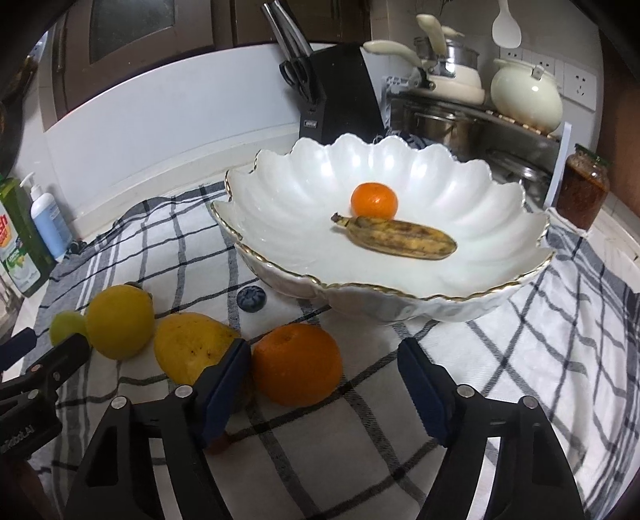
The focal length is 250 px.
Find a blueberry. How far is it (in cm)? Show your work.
Pixel: (251, 298)
Edge pixels: (245, 287), (258, 311)
Size in pixels = √((258 − 245)² + (311 − 287)²) = 27 px
Real size ≈ 2.0 cm
Distance from the camera = focal length × real size ÷ size in pixels = 250 × 2.0 ÷ 27 = 18.5 cm
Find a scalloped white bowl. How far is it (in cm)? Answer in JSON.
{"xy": [280, 192], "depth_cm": 25.3}
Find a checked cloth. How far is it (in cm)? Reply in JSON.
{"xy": [520, 360], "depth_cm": 12.9}
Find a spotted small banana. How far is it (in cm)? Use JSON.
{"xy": [400, 238], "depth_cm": 18.6}
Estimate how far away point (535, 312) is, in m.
0.155
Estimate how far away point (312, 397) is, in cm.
11.0
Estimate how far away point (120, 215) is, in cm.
34.3
